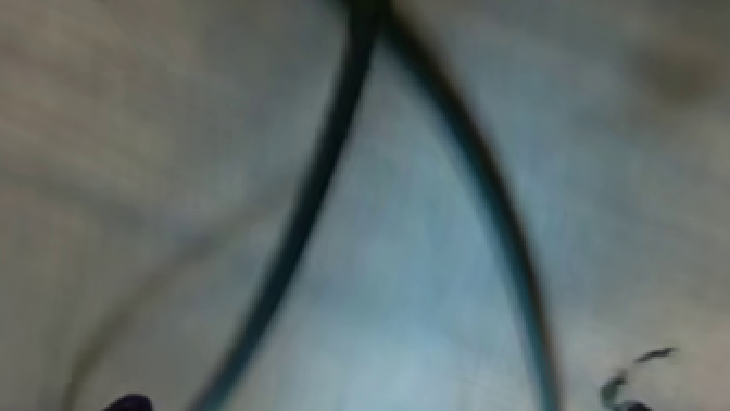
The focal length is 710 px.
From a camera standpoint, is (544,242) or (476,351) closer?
(544,242)

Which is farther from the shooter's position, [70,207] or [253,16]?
[70,207]

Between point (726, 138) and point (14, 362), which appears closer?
point (726, 138)

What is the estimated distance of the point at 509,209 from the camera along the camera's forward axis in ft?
0.410

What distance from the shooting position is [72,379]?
19.4 cm

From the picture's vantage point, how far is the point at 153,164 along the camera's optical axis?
14.0cm

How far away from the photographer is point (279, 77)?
120 millimetres

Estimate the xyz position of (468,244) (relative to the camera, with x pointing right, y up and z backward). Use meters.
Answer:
(0.019, -0.007, -0.132)

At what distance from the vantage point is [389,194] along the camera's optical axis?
0.425ft

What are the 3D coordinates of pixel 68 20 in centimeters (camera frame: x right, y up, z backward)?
(-5.2, 3.2, -12.4)

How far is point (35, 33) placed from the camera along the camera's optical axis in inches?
5.00

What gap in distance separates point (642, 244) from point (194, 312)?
0.099 metres

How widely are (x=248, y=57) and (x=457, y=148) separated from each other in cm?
3.9

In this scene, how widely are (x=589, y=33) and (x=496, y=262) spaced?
0.048 m

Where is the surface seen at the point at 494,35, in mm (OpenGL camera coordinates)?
(20, 26, -106)

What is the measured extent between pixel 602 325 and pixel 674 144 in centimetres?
4.2

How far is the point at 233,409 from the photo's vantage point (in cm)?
18.4

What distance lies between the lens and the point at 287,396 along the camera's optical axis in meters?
0.175

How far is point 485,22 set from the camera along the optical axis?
106mm

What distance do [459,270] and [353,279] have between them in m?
0.022

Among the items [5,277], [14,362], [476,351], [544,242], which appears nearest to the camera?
[544,242]

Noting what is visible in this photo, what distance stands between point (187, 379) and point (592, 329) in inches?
3.98

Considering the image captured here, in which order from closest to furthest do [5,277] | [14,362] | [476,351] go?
1. [476,351]
2. [5,277]
3. [14,362]
